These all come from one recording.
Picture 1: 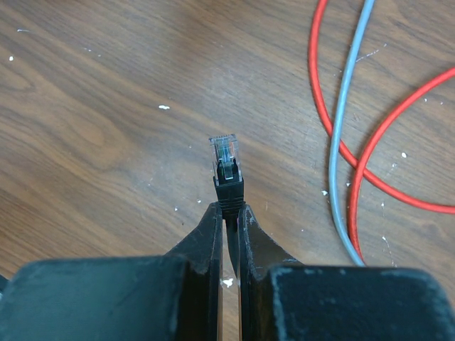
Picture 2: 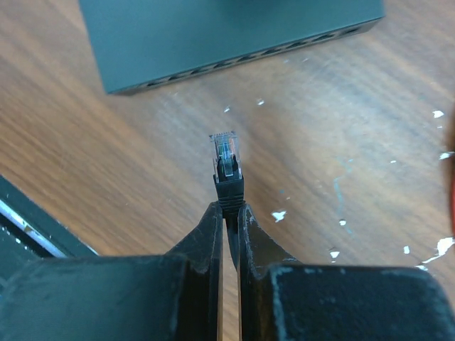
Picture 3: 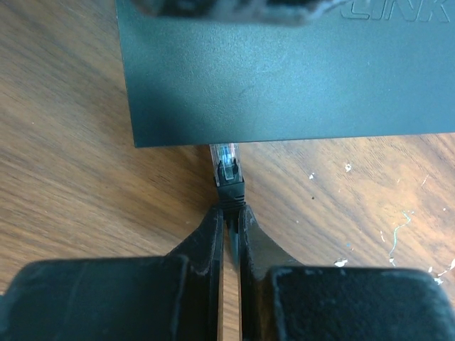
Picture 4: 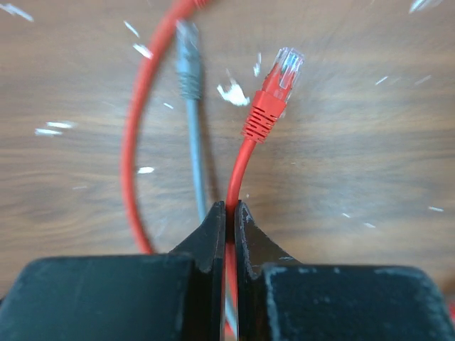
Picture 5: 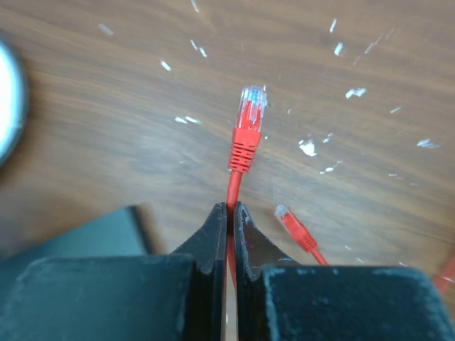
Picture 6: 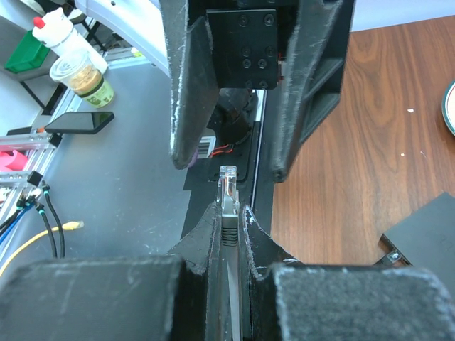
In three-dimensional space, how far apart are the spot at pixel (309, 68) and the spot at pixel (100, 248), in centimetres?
50.2 cm

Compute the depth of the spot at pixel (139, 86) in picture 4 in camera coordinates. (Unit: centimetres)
18.1 cm

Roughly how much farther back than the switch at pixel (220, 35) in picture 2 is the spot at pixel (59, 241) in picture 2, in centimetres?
7.8 cm

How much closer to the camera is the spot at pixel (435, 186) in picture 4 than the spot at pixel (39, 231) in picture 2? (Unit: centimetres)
6.0 cm

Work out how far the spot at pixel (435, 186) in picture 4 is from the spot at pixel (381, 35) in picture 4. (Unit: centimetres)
9.7 cm

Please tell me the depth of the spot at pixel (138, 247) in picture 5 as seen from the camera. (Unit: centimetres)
26.2 cm

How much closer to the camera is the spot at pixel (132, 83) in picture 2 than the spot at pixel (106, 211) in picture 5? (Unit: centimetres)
12.7 cm

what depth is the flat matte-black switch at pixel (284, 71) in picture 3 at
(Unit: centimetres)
9.8 cm

